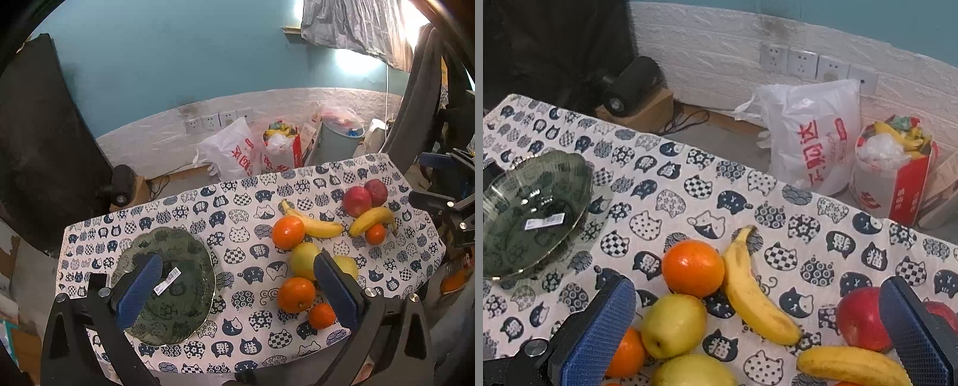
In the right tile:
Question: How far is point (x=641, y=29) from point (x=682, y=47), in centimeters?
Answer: 18.2 centimetres

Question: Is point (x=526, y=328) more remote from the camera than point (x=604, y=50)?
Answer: No

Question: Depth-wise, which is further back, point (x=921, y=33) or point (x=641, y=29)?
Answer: Point (x=641, y=29)

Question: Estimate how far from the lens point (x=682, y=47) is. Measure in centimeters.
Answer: 101.5 centimetres

